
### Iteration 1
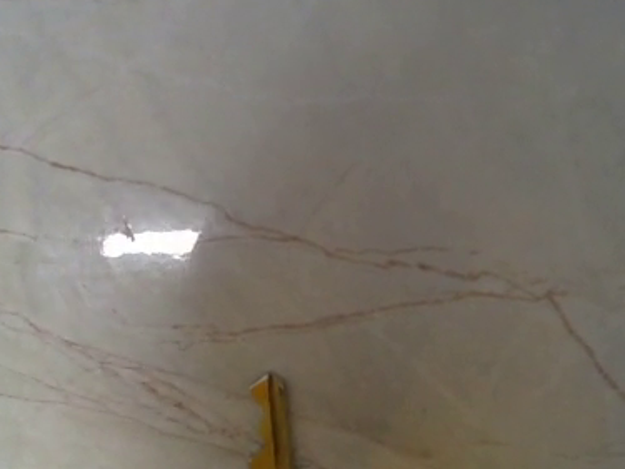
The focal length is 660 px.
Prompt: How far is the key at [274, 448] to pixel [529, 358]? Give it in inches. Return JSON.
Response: {"result_in": 1.3}

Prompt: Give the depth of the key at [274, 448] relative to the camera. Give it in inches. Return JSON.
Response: {"result_in": 3.3}


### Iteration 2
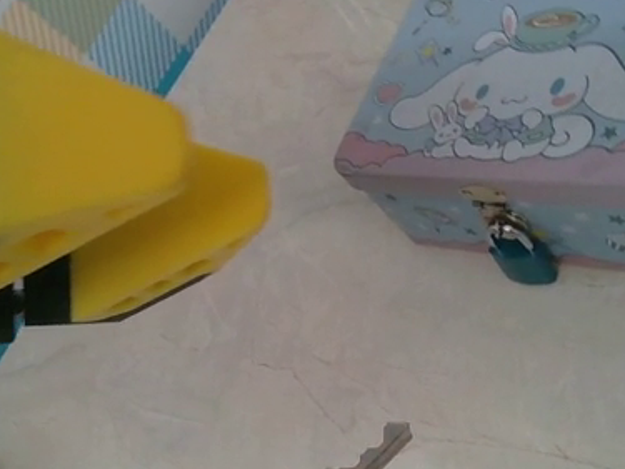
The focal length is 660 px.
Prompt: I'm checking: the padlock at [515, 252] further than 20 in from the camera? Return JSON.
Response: {"result": false}

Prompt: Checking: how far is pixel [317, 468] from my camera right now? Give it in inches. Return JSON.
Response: {"result_in": 13.3}


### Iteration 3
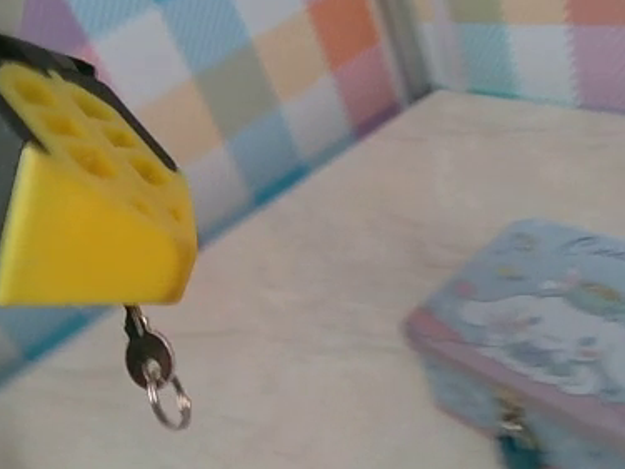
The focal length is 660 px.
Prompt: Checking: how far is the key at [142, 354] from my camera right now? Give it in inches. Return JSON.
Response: {"result_in": 5.8}

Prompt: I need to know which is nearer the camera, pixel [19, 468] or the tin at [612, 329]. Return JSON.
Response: {"result": "tin at [612, 329]"}

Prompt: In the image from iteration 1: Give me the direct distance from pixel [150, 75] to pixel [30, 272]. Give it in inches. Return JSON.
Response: {"result_in": 1.2}


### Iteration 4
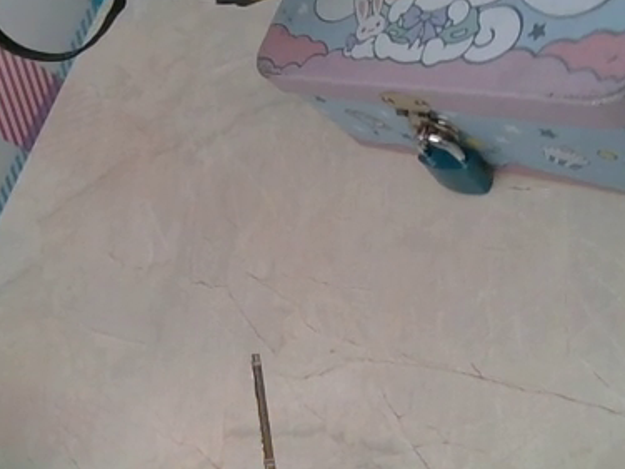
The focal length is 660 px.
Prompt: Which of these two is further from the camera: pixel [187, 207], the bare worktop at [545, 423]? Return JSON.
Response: {"result": "pixel [187, 207]"}

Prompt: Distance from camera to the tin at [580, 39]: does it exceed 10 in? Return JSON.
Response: {"result": false}


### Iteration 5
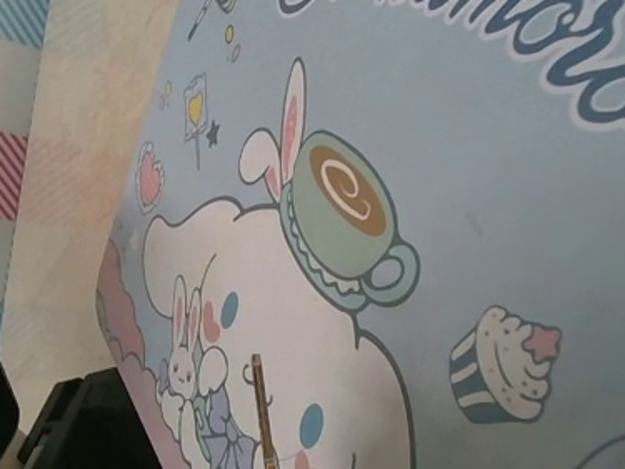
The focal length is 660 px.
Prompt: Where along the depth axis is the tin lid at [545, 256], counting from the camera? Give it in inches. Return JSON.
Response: {"result_in": 3.2}

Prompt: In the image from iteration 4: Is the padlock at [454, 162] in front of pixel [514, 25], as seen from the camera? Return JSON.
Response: {"result": false}

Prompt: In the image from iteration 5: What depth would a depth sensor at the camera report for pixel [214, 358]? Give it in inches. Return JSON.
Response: {"result_in": 5.5}

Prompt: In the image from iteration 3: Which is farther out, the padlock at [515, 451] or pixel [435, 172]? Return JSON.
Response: {"result": "pixel [435, 172]"}

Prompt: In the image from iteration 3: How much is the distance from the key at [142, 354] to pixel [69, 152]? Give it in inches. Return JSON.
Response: {"result_in": 1.9}

